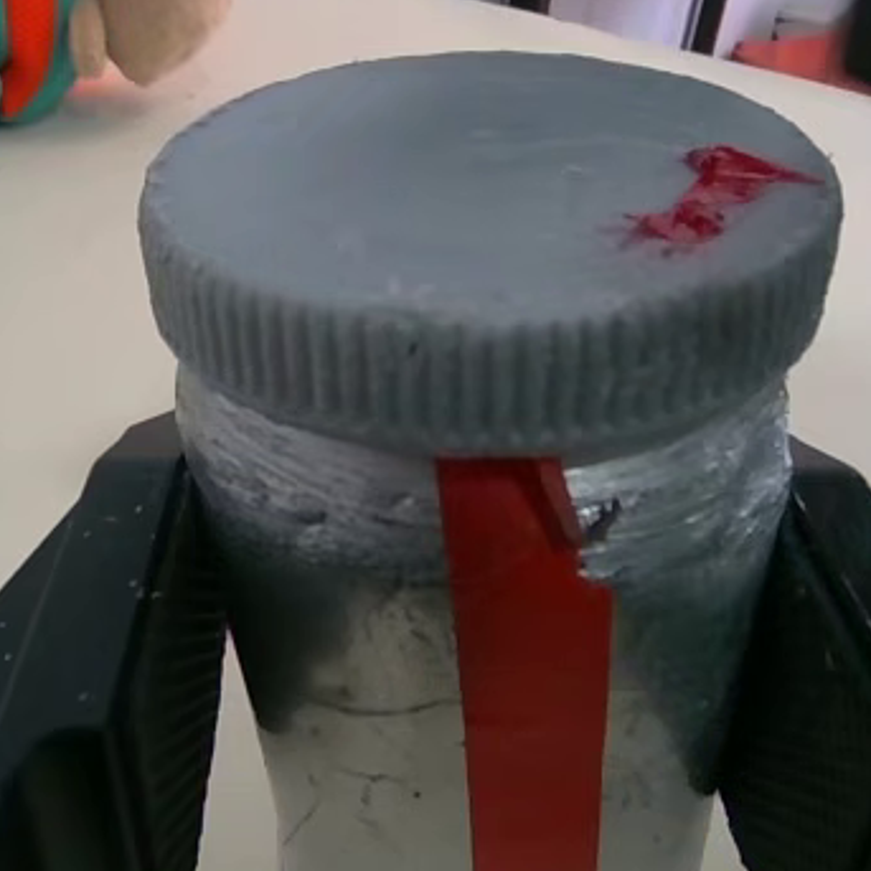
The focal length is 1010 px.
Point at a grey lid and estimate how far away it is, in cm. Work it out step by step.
Position in the image: (392, 250)
Edge pixels: (146, 253), (834, 253)
Apparent size = 834 − 146 = 688 px
Real size ≈ 4.3 cm
Distance = focal length × real size ÷ apparent size = 1010 × 4.3 ÷ 688 = 6.3 cm
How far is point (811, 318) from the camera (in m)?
0.062
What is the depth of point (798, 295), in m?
0.060
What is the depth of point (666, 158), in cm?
7.0
